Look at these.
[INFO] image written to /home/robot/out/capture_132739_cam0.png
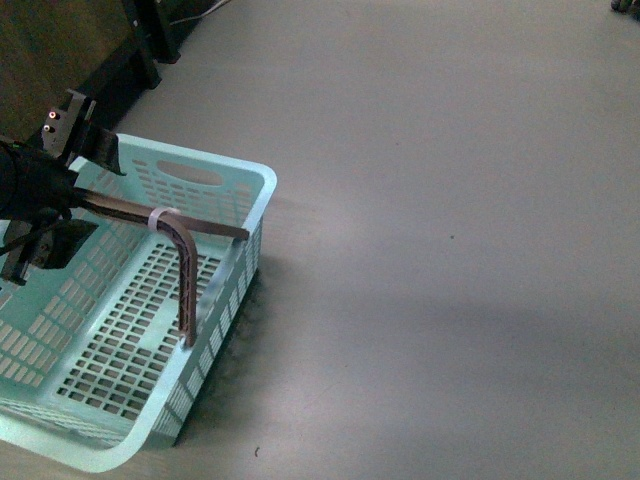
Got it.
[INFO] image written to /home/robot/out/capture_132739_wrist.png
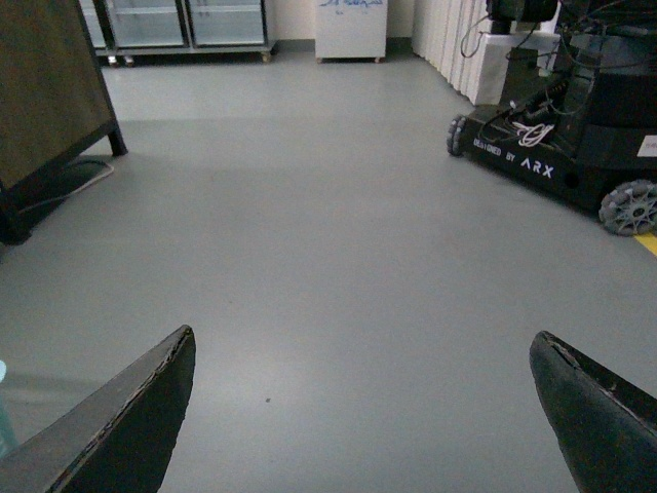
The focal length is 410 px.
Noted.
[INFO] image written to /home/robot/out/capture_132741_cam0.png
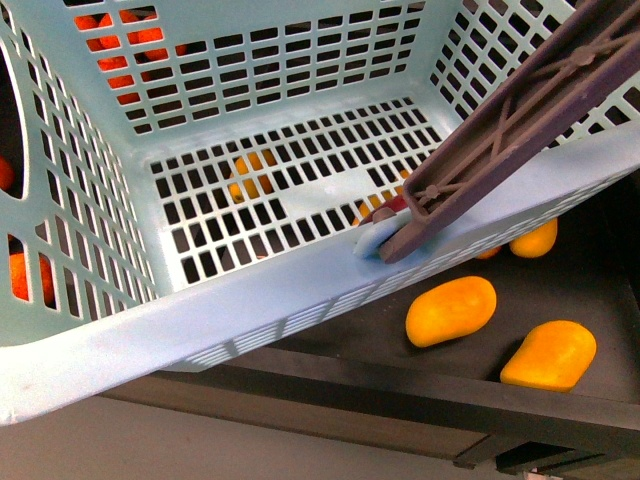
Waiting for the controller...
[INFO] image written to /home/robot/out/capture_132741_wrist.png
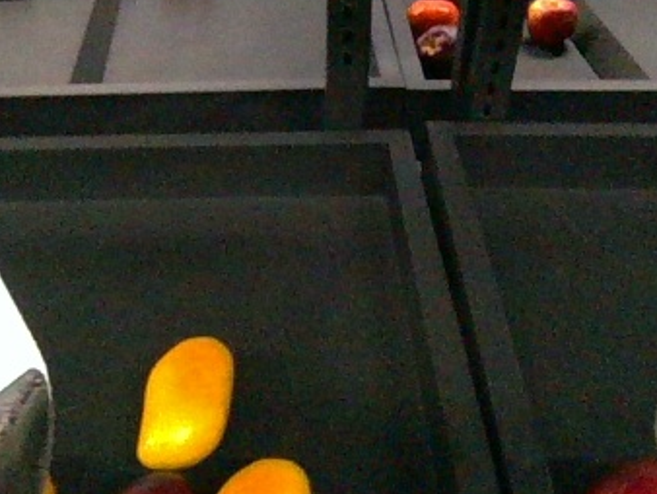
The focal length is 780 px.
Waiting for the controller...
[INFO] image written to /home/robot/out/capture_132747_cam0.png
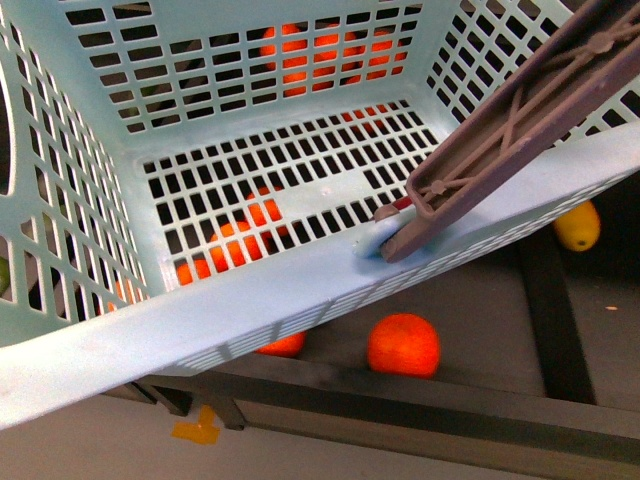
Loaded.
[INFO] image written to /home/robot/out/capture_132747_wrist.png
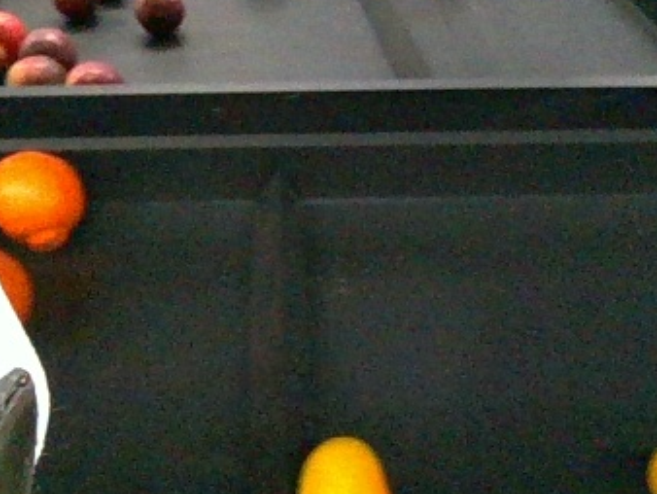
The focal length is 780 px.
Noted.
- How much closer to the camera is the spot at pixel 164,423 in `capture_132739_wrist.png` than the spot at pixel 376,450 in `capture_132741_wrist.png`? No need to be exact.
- 0.51 metres
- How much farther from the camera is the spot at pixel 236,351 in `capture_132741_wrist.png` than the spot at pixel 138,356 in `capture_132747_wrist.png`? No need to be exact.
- 0.10 metres
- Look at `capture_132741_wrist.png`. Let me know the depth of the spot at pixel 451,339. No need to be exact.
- 0.62 metres
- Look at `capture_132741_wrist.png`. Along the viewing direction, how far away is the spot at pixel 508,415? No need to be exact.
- 0.55 metres
